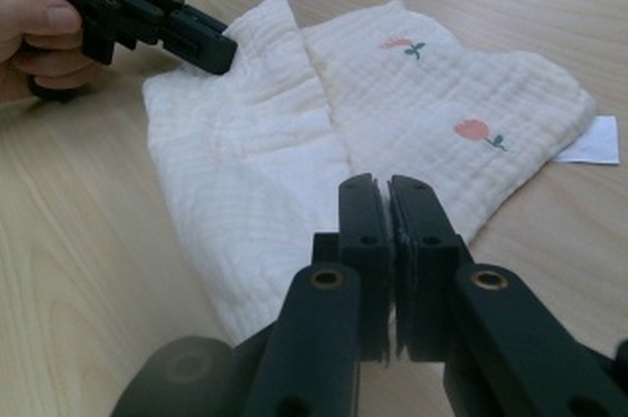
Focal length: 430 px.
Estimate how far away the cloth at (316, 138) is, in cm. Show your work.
True size ≈ 19.3 cm
Opposite edges: (168, 205), (510, 53)
Size in the image = √((510 − 168)² + (205 − 53)²) = 374 px
Depth = focal length × true size ÷ size in the image = 430 × 19.3 ÷ 374 = 22.2 cm
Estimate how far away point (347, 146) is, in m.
0.212
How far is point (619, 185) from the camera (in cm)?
17.1
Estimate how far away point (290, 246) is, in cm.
16.6
